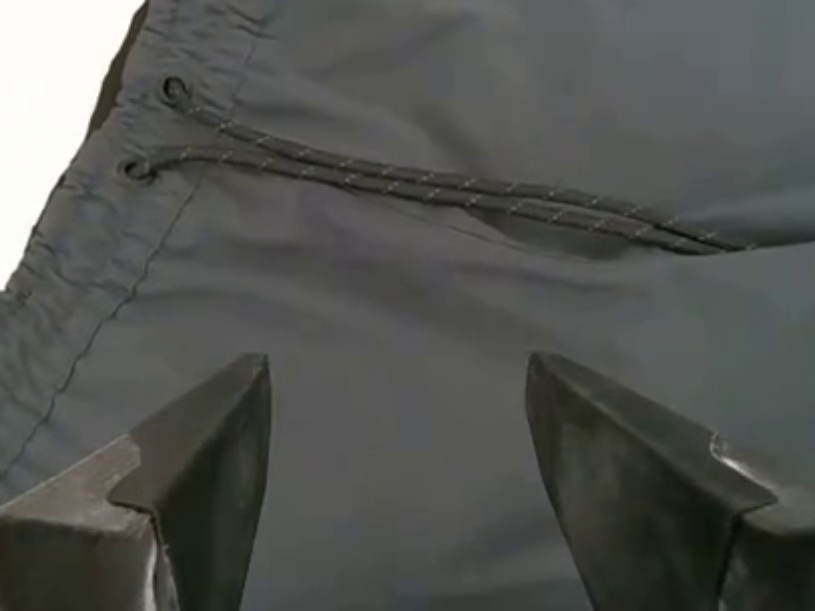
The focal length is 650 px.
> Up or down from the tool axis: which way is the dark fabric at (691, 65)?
Up
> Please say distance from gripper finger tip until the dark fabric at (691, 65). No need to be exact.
Approximately 0.26 m
